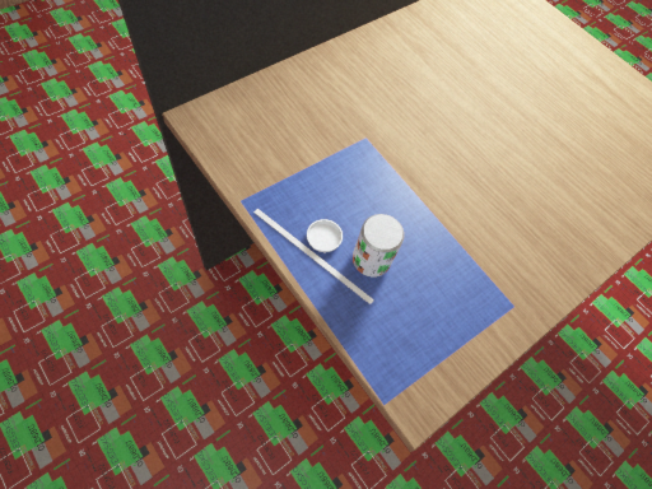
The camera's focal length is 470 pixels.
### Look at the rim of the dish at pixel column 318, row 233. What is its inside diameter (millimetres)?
63

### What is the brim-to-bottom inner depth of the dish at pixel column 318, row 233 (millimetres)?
10

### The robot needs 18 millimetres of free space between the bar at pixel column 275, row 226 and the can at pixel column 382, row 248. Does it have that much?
yes

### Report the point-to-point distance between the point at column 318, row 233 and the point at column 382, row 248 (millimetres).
166

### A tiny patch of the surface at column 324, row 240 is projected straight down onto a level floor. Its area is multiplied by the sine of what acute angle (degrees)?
89

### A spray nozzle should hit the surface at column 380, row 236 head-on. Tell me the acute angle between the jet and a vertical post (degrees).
0

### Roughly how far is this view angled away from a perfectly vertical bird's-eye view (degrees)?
28

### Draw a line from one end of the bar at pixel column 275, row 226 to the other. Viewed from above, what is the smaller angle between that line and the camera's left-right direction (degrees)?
39

